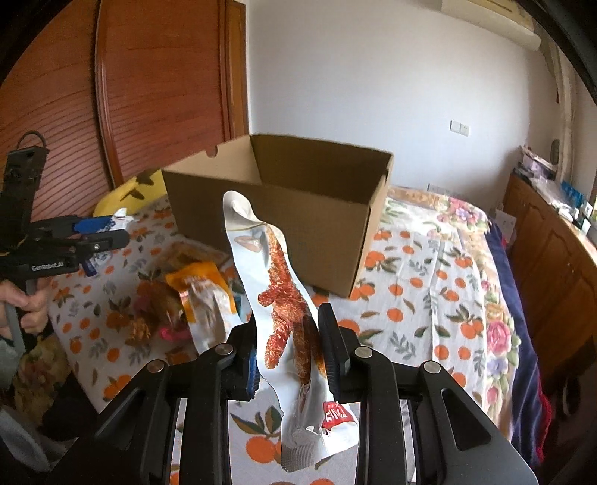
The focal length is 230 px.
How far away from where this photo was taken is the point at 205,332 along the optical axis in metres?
0.195

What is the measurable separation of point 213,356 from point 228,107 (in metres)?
1.323

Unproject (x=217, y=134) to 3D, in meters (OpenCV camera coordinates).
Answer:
(-0.410, -0.609, 1.098)

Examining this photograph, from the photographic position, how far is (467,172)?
147.1cm

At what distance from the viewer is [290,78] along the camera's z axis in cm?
168.6

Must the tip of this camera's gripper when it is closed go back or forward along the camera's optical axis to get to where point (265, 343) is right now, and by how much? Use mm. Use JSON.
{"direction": "back", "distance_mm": 39}

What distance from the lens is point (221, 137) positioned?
113.0cm

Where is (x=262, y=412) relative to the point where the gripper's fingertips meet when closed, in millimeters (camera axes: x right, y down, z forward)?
(-27, 108, 33)

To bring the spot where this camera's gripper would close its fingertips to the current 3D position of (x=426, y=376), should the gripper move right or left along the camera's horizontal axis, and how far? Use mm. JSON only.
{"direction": "right", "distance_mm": 42}

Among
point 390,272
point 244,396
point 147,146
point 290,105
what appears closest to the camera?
point 244,396

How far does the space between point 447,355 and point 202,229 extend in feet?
1.202

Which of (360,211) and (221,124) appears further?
(221,124)

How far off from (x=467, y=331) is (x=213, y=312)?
29.9 centimetres

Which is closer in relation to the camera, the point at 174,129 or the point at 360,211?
the point at 360,211

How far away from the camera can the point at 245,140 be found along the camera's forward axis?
446mm

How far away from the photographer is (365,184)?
0.398 meters

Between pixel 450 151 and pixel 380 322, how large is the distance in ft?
6.341

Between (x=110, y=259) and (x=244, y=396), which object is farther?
(x=110, y=259)

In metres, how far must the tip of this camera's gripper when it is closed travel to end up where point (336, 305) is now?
0.142

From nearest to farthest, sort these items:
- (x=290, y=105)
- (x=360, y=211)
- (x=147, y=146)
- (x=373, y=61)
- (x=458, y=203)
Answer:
(x=360, y=211)
(x=147, y=146)
(x=458, y=203)
(x=373, y=61)
(x=290, y=105)

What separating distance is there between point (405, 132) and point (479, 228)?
3.660 feet

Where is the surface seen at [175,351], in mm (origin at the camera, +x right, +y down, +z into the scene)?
(-126, 112, 203)

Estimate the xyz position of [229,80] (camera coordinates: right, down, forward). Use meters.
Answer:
(-0.349, -0.915, 0.989)

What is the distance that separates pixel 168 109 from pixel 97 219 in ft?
2.809

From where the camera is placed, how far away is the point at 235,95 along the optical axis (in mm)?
1725

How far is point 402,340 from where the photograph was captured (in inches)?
8.48

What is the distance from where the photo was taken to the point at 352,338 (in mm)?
86
